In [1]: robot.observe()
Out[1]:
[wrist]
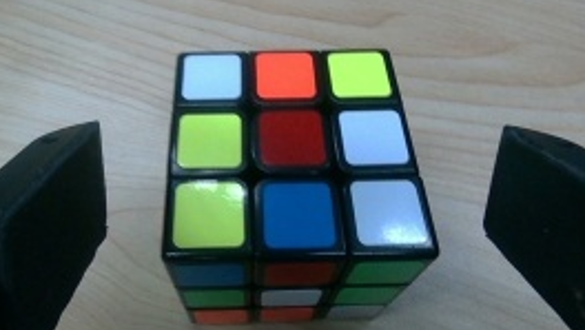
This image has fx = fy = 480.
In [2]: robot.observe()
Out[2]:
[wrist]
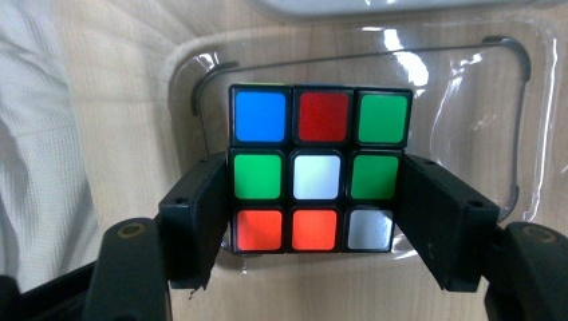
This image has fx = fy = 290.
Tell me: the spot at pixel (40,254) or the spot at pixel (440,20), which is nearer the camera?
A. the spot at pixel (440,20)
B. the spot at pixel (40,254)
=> A
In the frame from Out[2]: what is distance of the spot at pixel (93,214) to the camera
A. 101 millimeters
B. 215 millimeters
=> B
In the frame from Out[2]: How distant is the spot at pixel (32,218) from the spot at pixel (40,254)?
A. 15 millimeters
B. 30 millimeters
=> B
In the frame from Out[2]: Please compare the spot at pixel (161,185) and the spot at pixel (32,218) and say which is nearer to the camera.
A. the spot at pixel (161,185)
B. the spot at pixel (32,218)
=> A
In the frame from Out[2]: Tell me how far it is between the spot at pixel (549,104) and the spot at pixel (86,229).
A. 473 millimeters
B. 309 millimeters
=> B
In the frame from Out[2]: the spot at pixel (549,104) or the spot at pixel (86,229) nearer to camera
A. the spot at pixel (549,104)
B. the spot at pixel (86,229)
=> A
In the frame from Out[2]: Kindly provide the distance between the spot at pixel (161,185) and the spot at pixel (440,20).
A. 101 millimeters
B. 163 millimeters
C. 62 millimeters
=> B
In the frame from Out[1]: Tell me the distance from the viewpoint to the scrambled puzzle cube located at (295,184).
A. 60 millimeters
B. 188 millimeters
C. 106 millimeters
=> C
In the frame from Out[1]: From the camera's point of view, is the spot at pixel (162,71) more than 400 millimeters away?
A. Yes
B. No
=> B
